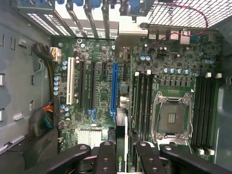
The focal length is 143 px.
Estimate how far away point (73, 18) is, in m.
0.182
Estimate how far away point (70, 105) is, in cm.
27.2
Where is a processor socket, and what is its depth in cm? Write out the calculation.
Location: (172, 116)
Edges: (151, 119), (191, 119)
Size in the image = 191 - 151 = 40 px
Real size ≈ 7.9 cm
Distance from the camera = focal length · real size / size in the image = 143 · 7.9 / 40 = 28.2 cm
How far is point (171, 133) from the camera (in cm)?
28.0
